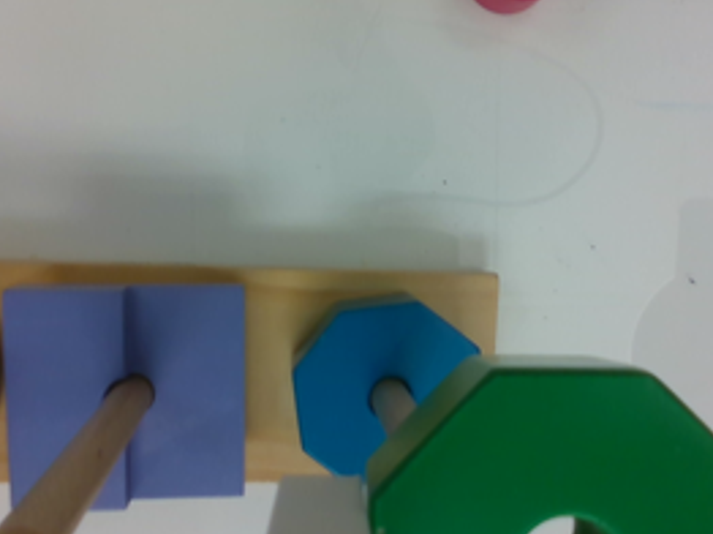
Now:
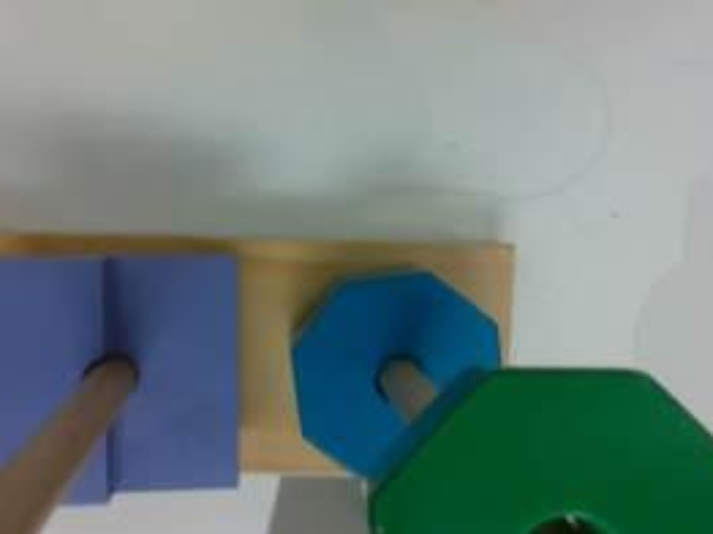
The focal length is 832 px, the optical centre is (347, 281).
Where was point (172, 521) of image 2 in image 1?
[184, 526]
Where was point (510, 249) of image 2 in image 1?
[494, 278]
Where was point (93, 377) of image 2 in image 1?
[115, 396]
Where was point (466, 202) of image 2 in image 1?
[455, 234]
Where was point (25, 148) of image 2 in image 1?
[53, 185]
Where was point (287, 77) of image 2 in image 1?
[290, 120]
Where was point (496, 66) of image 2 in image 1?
[482, 110]
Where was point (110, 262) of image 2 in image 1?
[129, 292]
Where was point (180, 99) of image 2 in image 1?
[194, 140]
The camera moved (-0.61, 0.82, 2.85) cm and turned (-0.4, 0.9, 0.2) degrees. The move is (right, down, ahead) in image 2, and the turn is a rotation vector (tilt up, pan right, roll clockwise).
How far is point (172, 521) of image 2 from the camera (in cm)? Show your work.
Match in image 1: (184, 526)
Lens distortion: small
Corrected for the turn = (184, 526) rotated by (0.4, -0.9, -0.2) degrees = (172, 521)
Disparity in x = 172 - 172 = 0 px, too small to triangulate
Depth by eye ≈ 32.6 cm
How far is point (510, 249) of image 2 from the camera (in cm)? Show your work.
Match in image 1: (494, 278)
Lens distortion: small
Corrected for the turn = (494, 278) rotated by (0.4, -0.9, -0.2) degrees = (481, 272)
Disparity in x = 481 - 510 = -29 px
Pixels from centre = 481 - 347 = 134 px
Depth = (focal length × move right - pixels from centre × move ahead) / disparity = (832 × (-0.61) - 134 × 2.85) / (-29) = (-507.52 - 381.9) / (-29) = -889.42 / (-29) = 30.7 cm
